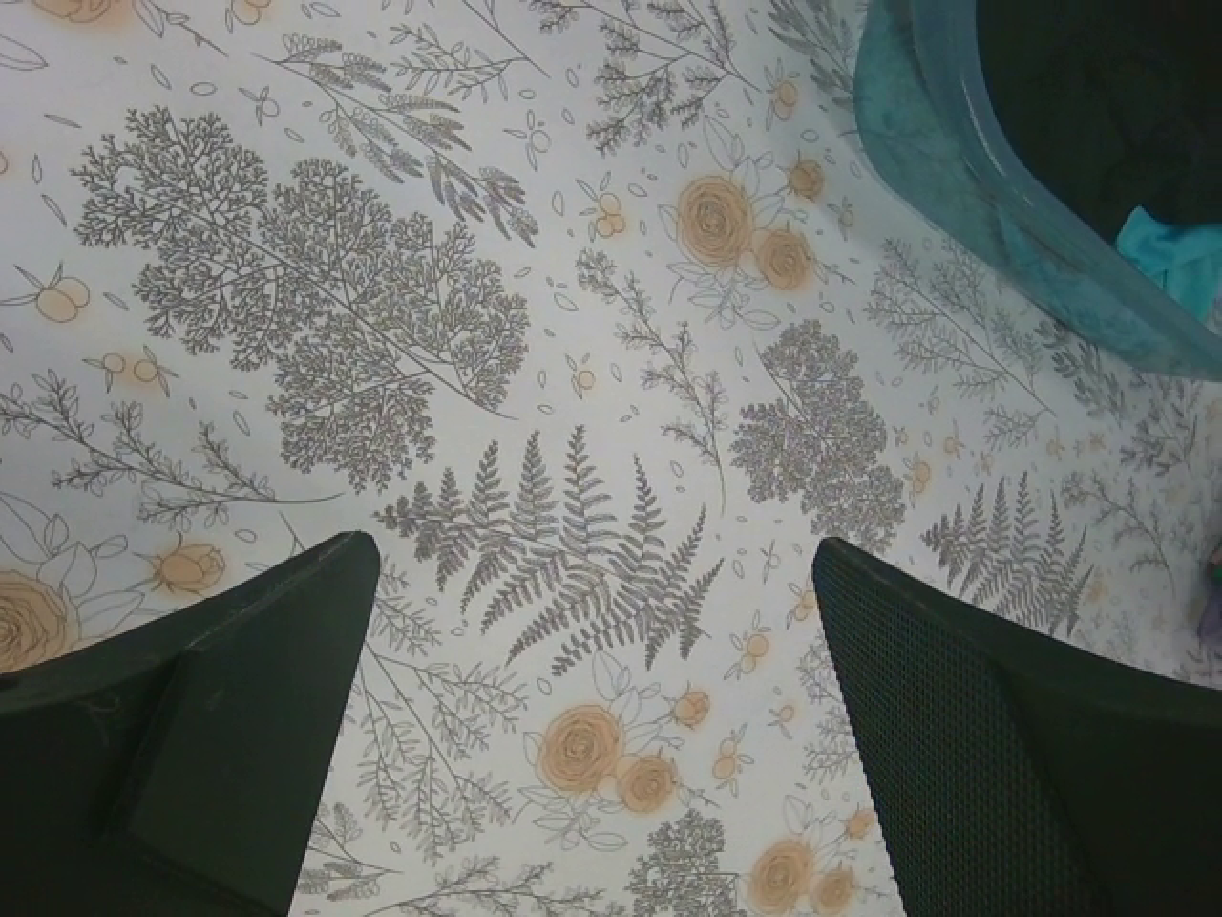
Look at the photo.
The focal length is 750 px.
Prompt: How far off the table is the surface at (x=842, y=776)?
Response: about 0.0 cm

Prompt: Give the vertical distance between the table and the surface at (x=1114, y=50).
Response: about 4.1 cm

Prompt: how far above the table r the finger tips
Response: about 14.9 cm

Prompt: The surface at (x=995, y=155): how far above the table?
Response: about 8.4 cm

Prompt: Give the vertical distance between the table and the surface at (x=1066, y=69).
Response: about 3.3 cm

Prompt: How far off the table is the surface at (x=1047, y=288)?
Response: about 1.8 cm

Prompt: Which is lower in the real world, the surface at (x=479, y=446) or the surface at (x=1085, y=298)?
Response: the surface at (x=479, y=446)

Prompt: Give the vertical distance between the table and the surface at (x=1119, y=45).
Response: about 4.2 cm

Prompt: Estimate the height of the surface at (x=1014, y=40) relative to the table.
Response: about 3.0 cm

